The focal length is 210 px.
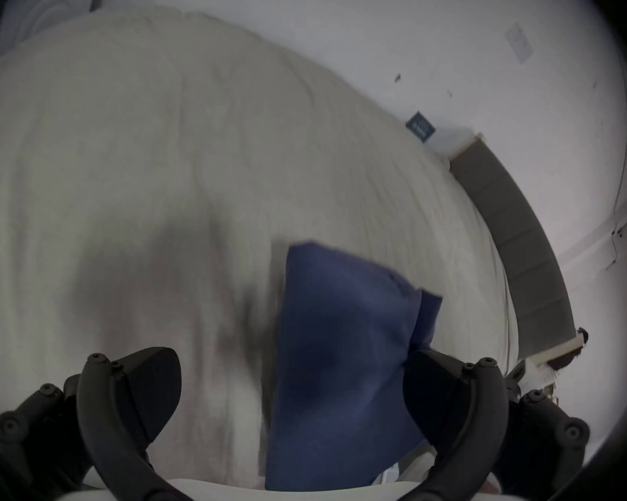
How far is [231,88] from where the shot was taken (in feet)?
0.76

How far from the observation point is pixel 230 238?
151 mm

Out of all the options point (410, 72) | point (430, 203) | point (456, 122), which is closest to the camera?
point (430, 203)

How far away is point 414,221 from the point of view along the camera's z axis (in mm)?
365

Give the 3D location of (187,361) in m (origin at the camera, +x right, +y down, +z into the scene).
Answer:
(-0.072, 0.066, 0.101)

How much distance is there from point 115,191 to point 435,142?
4.748 feet

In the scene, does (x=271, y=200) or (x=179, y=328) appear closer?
(x=179, y=328)

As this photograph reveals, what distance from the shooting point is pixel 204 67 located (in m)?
0.22

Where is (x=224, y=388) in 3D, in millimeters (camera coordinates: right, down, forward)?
(-52, 85, 107)

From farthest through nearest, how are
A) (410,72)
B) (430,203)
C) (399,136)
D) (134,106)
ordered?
(410,72) > (399,136) > (430,203) > (134,106)

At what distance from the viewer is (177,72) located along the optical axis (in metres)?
0.19

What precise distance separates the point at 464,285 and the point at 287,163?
45.7cm

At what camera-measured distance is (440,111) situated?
900 mm

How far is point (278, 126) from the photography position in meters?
0.25

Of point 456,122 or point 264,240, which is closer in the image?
point 264,240

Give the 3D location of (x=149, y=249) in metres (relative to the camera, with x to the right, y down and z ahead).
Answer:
(-0.105, 0.000, 0.112)

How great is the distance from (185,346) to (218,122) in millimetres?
217

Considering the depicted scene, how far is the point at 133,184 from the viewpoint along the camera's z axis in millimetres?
117

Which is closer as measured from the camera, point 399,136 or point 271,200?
point 271,200

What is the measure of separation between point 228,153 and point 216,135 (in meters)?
0.03

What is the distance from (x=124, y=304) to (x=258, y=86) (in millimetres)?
351

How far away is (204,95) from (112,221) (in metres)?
0.20

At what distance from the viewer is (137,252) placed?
106 mm
